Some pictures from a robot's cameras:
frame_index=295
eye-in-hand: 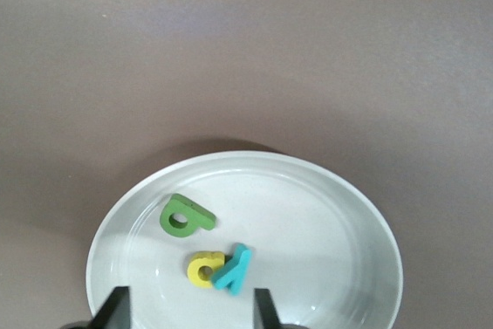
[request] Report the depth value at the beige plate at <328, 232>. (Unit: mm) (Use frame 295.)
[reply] 215 mm.
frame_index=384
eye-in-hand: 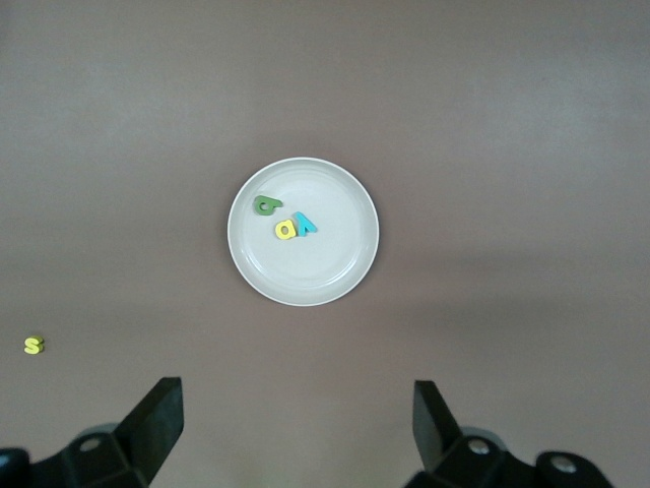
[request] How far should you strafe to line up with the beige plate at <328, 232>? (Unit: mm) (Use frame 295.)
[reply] 83 mm right.
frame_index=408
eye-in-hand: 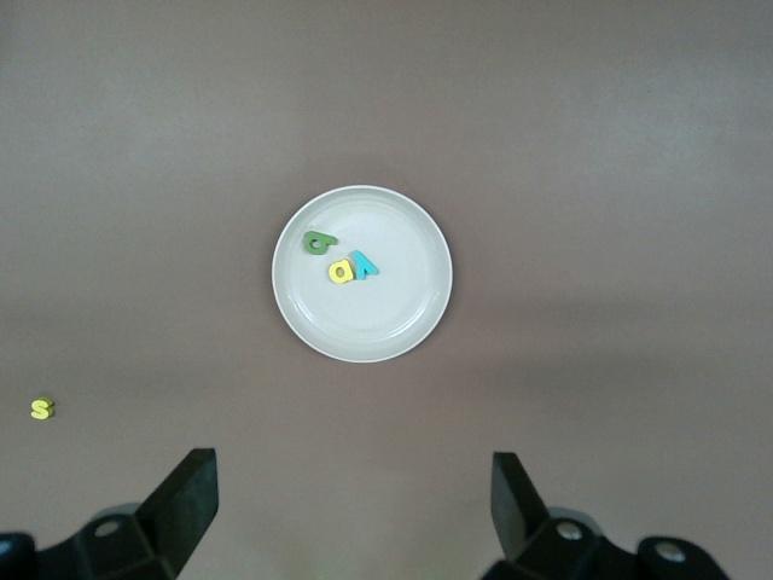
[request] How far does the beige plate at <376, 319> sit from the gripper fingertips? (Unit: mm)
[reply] 383 mm.
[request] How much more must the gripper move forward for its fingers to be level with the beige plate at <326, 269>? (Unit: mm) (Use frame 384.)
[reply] 383 mm.
